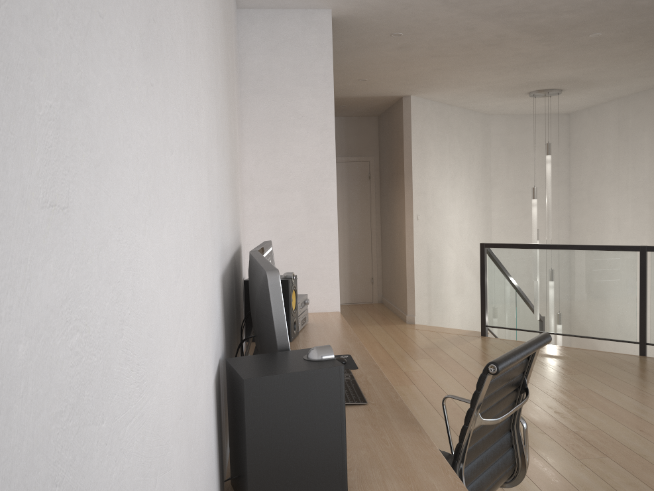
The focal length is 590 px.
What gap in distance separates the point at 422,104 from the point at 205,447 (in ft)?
21.2

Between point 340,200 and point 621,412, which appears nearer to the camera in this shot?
point 621,412

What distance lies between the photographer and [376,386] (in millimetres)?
2268

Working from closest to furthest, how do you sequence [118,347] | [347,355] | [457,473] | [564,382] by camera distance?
1. [118,347]
2. [457,473]
3. [347,355]
4. [564,382]

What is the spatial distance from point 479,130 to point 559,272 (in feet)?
10.5

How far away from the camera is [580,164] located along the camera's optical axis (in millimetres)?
8462

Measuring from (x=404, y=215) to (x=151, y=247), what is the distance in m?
6.50

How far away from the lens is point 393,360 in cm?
544

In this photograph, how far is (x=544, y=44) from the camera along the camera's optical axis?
4743 mm

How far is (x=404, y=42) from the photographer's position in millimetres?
4571

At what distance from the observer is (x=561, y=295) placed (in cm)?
576

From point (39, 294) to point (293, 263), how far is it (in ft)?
11.5

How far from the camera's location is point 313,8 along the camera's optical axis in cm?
374

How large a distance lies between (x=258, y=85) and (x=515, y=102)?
4857 mm

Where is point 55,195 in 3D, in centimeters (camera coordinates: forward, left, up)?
(36, 17, 3)

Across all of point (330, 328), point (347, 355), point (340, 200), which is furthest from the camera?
point (340, 200)

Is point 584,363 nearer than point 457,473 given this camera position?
No

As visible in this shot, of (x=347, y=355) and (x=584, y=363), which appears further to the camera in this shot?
(x=584, y=363)

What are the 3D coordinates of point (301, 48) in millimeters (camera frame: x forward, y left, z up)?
(3751, 161, 1255)

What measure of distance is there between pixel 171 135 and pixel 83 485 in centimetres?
55

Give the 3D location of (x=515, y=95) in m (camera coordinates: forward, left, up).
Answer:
(7.03, -2.27, 1.80)

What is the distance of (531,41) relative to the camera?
4654 millimetres

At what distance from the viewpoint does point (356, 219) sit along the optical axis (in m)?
8.49
